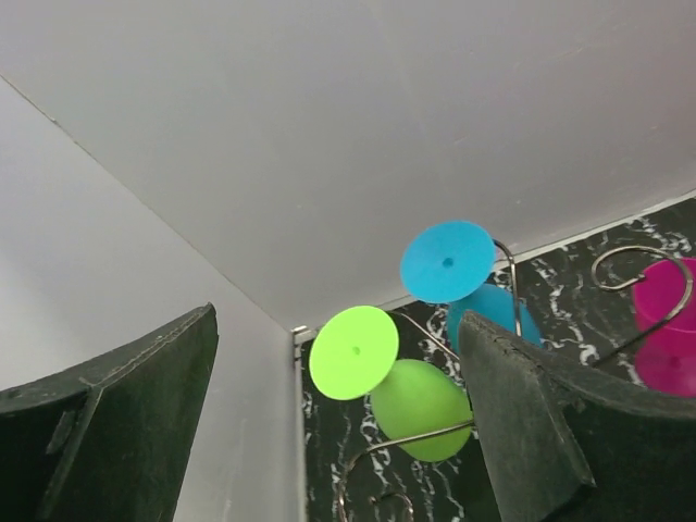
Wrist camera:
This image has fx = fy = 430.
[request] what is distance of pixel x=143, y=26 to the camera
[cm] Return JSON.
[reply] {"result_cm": 43.9}
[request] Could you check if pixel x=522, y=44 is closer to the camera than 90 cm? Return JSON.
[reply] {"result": true}
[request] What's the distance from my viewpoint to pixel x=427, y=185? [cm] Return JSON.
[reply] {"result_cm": 61.9}
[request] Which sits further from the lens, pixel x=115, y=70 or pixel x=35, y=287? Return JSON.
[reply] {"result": "pixel x=115, y=70"}
